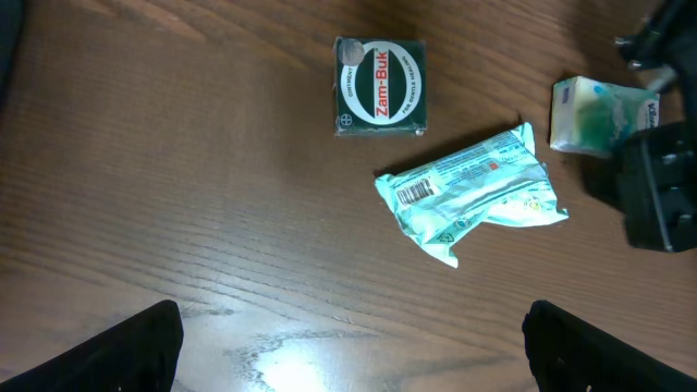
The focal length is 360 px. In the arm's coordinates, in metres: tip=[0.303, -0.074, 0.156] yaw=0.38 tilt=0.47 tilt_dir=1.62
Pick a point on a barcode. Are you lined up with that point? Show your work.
Barcode: at (419, 191)
Where the gripper would land: (312, 240)
Offset right in the picture ≈ 0.071 m
Offset up in the picture ≈ 0.037 m
Picture right, in the arm's axes = (cos(yaw), sin(yaw)) = (cos(0.38), sin(0.38)) = (0.929, 0.371)
Picture up, in the arm's axes = (-sin(yaw), cos(yaw)) = (-0.371, 0.929)
Move = offset right · picture right + offset up · picture up = 0.071 · (0.929, 0.371) + 0.037 · (-0.371, 0.929) = (0.052, 0.061) m
New position = tip + move = (0.303, -0.074) + (0.052, 0.061) = (0.355, -0.013) m
Distance to move = √(0.052² + 0.061²) = 0.080 m
Lined up (within 0.02 m)? 0.080 ≥ 0.02, so no
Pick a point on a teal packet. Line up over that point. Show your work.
Teal packet: at (485, 184)
Where the gripper would land: (312, 240)
Offset right in the picture ≈ 0.114 m
Offset up in the picture ≈ 0.042 m
Picture right, in the arm's axes = (cos(yaw), sin(yaw)) = (cos(0.38), sin(0.38)) = (0.929, 0.371)
Picture up, in the arm's axes = (-sin(yaw), cos(yaw)) = (-0.371, 0.929)
Move = offset right · picture right + offset up · picture up = 0.114 · (0.929, 0.371) + 0.042 · (-0.371, 0.929) = (0.090, 0.081) m
New position = tip + move = (0.303, -0.074) + (0.090, 0.081) = (0.393, 0.007) m
Distance to move = √(0.090² + 0.081²) = 0.121 m
Lined up before the move (within 0.02 m)? 0.121 ≥ 0.02, so no
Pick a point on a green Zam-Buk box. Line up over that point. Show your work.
Green Zam-Buk box: at (381, 64)
Where the gripper would land: (312, 240)
Offset right in the picture ≈ 0.043 m
Offset up in the picture ≈ 0.122 m
Picture right, in the arm's axes = (cos(yaw), sin(yaw)) = (cos(0.38), sin(0.38)) = (0.929, 0.371)
Picture up, in the arm's axes = (-sin(yaw), cos(yaw)) = (-0.371, 0.929)
Move = offset right · picture right + offset up · picture up = 0.043 · (0.929, 0.371) + 0.122 · (-0.371, 0.929) = (-0.005, 0.129) m
New position = tip + move = (0.303, -0.074) + (-0.005, 0.129) = (0.298, 0.055) m
Distance to move = √((-0.005)² + 0.129²) = 0.129 m
Lined up before the move (within 0.02 m)? 0.129 ≥ 0.02, so no
